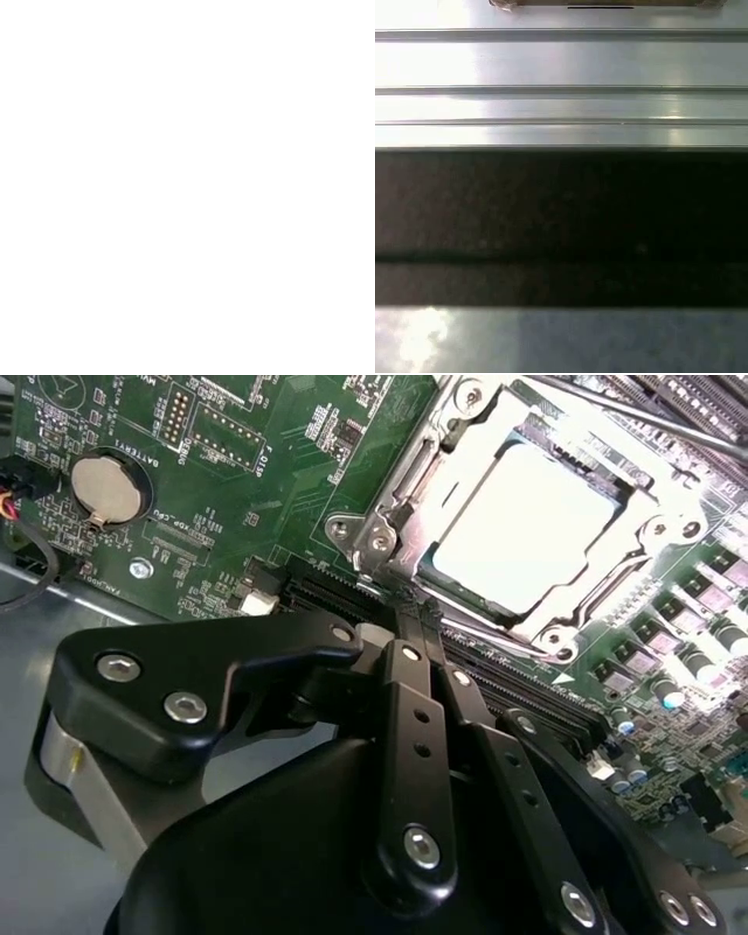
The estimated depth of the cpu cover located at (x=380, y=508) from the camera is 5.4 inches.
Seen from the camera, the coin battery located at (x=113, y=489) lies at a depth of 5.3 inches.
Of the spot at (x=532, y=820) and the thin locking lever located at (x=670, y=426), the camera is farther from the thin locking lever located at (x=670, y=426).
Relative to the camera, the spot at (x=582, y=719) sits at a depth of 7.3 inches.
